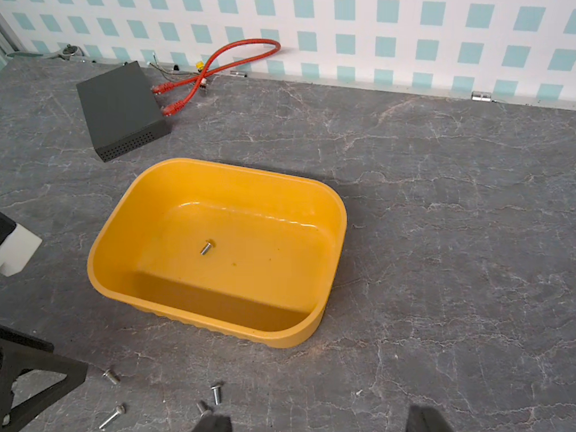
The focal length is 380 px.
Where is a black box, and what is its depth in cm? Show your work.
Pixel: (123, 115)
Edge pixels: (87, 125), (153, 96)
Size in pixels = √((153 − 87)² + (125 − 96)²) = 72 px
Real size ≈ 10.2 cm
Depth = focal length × real size / size in pixels = 380 × 10.2 / 72 = 53.8 cm
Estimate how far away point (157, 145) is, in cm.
56.1
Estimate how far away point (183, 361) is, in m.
0.385
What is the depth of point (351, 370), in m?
0.367
